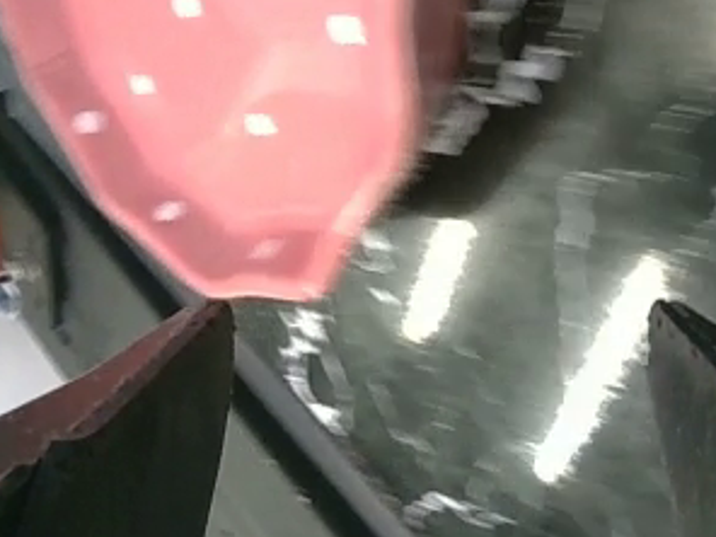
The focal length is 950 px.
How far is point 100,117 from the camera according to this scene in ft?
0.90

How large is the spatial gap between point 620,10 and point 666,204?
1.27 inches

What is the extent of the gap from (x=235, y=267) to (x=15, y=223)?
217 mm

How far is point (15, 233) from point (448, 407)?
0.27m

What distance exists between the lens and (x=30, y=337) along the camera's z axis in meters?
0.49

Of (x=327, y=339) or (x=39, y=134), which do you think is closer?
(x=327, y=339)

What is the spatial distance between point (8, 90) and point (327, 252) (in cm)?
23.1

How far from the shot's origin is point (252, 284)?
23.5 cm

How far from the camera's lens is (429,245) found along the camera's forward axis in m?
0.21

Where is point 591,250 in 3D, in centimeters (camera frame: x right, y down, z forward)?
(4.2, -0.3, 16.8)

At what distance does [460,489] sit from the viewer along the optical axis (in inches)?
9.27

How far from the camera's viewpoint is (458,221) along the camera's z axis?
0.20 meters

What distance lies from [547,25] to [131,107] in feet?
0.48

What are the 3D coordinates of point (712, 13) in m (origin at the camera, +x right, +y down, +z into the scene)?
(0.051, -0.037, 0.130)

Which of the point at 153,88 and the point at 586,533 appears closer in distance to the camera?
the point at 586,533

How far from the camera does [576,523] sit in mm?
204

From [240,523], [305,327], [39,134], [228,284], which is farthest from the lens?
[39,134]

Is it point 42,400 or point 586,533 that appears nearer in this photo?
point 42,400

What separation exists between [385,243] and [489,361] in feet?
0.12

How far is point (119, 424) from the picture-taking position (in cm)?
10.4

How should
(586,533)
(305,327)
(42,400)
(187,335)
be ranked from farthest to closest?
1. (305,327)
2. (586,533)
3. (187,335)
4. (42,400)

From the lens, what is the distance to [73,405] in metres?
0.11

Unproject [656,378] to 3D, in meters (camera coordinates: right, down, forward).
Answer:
(0.046, 0.017, 0.144)
